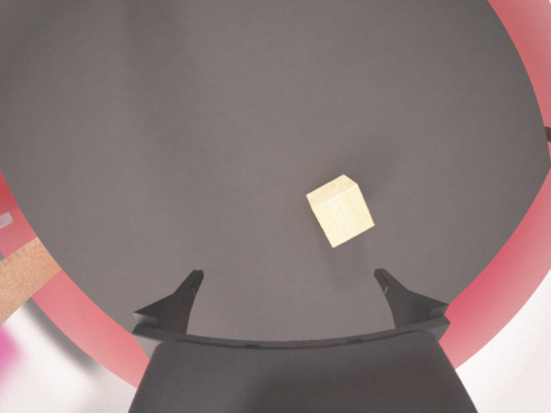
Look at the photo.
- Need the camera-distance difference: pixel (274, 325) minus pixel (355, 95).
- 9.6 centimeters
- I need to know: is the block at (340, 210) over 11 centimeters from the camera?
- yes
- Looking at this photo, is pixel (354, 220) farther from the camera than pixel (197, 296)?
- no
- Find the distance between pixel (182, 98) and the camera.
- 18.3 centimeters
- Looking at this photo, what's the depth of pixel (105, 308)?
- 29.1 centimeters
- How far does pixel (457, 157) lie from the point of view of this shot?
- 19.3 centimeters
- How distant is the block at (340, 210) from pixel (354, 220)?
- 1.6 centimeters
